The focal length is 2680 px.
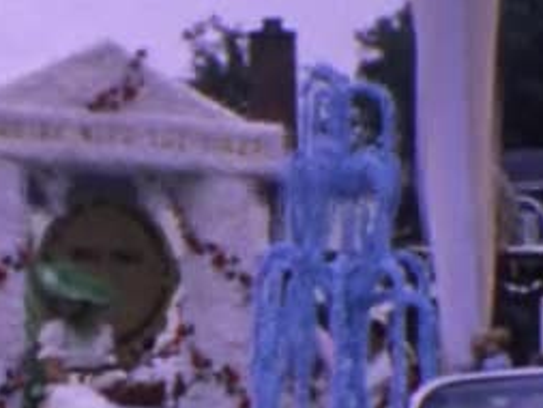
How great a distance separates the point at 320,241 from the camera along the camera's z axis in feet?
53.3

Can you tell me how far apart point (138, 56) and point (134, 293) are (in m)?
1.63

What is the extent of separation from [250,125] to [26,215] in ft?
6.51

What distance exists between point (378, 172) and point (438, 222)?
743 mm

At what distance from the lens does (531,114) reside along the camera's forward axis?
4556 cm

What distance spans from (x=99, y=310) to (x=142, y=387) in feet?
2.83

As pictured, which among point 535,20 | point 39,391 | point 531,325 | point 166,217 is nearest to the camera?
point 39,391

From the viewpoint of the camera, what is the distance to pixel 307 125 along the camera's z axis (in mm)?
16459

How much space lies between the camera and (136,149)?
53.1 feet

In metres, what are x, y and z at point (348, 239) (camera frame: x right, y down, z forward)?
(0.47, 0.22, 16.36)

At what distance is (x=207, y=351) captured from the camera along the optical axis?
1658 centimetres

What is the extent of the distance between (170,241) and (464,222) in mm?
2621

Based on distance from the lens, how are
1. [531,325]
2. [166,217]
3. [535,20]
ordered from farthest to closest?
[535,20] → [531,325] → [166,217]

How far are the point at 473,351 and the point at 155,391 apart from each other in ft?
5.97

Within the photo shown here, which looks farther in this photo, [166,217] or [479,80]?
[166,217]

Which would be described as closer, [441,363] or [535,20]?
[441,363]

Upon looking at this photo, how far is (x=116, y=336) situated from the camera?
654 inches

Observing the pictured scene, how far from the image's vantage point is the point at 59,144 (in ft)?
51.4

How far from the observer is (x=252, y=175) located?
1679 cm

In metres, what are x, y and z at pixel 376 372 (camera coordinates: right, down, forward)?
(0.67, 1.08, 17.12)

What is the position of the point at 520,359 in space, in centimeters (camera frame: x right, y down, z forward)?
(177, 111, 1919)

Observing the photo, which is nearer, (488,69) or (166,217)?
(488,69)

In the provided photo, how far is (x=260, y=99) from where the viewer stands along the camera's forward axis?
123 feet
